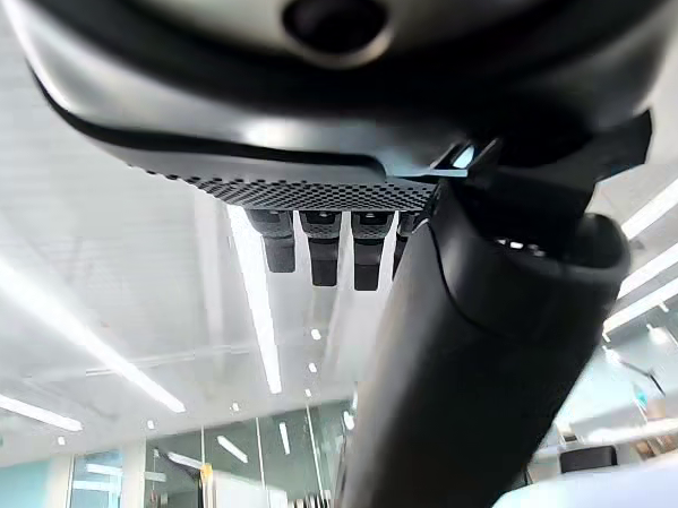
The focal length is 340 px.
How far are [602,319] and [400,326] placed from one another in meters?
0.032

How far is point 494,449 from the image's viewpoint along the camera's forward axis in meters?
0.066

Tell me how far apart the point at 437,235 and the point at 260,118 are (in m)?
0.034

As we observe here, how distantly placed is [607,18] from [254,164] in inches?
2.25

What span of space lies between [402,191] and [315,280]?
13.2 cm

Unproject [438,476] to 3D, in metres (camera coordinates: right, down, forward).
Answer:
(0.022, 0.049, 0.072)

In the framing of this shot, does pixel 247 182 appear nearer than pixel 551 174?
No

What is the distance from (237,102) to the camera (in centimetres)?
5.4

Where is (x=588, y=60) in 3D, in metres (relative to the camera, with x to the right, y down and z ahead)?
(0.030, -0.023, 0.041)

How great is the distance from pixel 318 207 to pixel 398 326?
0.045m

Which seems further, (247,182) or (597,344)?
(247,182)

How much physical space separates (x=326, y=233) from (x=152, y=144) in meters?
0.093

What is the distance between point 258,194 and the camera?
0.087 metres

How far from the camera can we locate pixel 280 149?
0.063 metres

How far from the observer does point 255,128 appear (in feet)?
0.192

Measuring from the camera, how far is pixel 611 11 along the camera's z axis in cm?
3.8

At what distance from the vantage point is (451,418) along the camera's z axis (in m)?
0.065

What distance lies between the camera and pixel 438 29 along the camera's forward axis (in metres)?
0.041

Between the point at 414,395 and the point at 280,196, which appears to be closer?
the point at 414,395

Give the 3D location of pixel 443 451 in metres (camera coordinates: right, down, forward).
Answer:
(0.022, 0.042, 0.070)

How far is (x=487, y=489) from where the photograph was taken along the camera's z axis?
70mm
